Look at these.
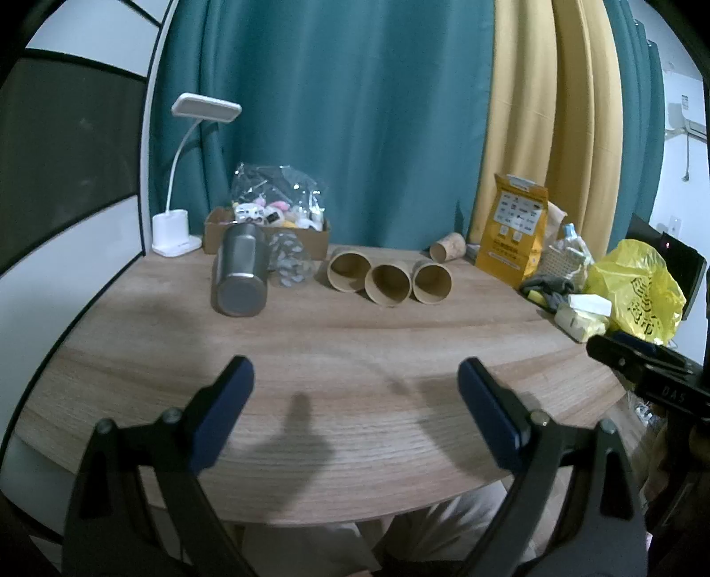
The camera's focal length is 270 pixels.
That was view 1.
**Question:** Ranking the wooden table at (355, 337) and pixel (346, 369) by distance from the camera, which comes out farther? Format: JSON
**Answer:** {"result": "wooden table at (355, 337)"}

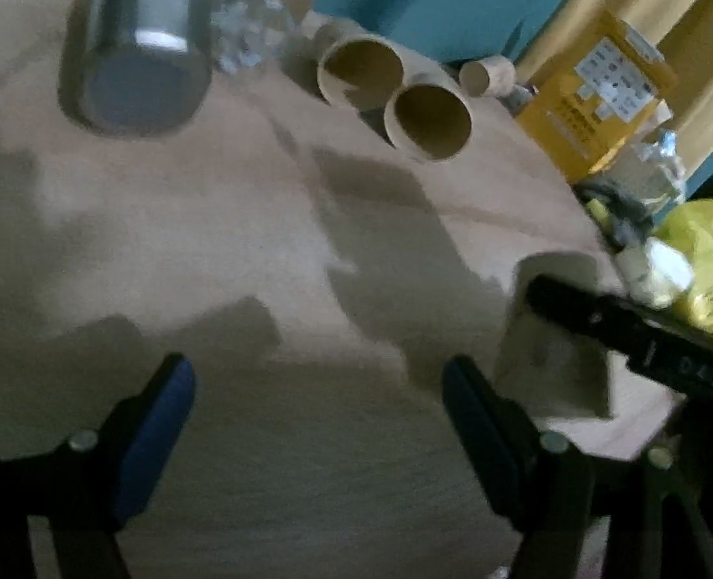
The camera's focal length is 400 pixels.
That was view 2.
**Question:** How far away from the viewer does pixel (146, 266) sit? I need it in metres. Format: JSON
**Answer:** {"result_m": 0.159}

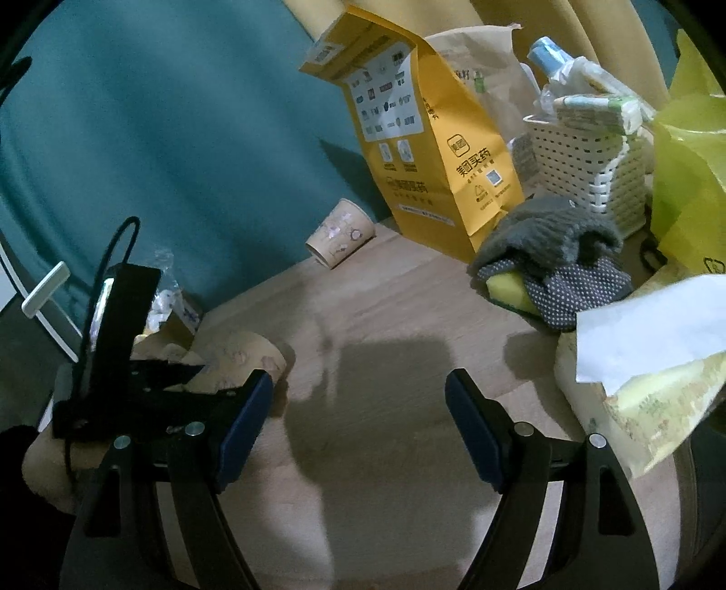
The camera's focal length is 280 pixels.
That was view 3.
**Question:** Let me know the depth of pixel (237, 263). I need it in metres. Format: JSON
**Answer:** {"result_m": 0.483}

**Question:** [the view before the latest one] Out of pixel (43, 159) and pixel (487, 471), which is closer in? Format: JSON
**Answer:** {"result": "pixel (487, 471)"}

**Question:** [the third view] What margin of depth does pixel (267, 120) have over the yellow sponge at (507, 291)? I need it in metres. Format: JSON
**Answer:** {"result_m": 0.147}

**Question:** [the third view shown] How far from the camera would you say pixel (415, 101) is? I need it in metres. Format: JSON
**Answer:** {"result_m": 0.175}

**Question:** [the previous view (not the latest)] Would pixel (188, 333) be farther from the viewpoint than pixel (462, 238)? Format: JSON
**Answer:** {"result": false}

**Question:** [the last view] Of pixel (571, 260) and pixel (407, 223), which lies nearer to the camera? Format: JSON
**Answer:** {"result": "pixel (571, 260)"}

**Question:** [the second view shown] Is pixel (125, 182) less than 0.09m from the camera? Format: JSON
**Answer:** {"result": false}

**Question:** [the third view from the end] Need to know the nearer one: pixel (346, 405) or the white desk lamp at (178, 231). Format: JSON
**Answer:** {"result": "pixel (346, 405)"}

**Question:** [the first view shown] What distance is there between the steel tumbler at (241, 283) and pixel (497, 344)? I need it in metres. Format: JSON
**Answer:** {"result_m": 0.382}

